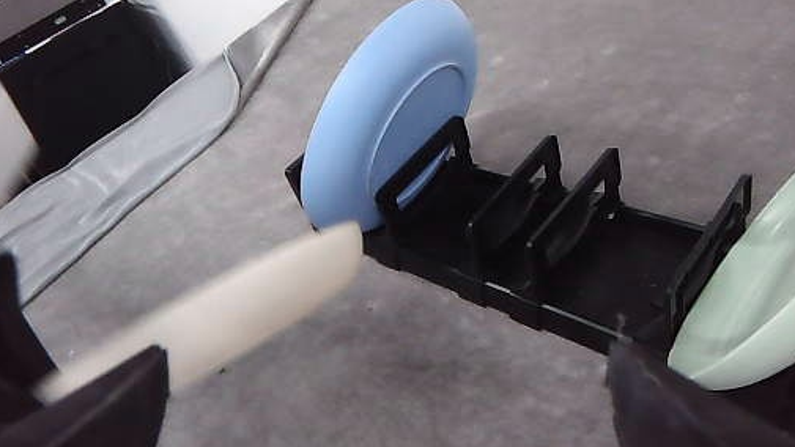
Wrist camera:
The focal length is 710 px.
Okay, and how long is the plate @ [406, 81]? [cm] about 18.3 centimetres
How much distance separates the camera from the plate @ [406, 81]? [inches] about 18.9 inches
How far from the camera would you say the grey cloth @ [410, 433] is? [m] about 0.451 metres
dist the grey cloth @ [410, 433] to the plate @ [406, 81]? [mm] about 230 millimetres
